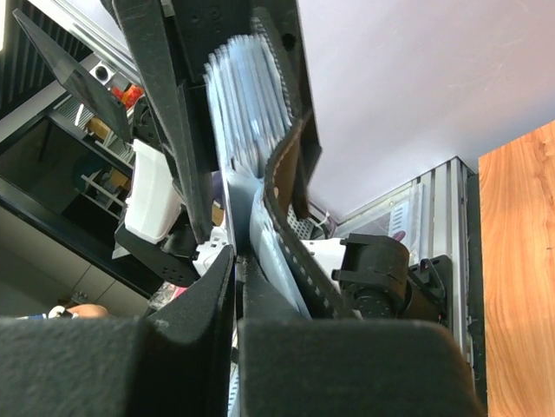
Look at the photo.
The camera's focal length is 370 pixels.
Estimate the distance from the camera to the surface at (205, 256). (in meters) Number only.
0.472
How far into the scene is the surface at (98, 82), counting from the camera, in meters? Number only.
0.555
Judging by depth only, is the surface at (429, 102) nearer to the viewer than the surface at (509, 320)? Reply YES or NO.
NO.
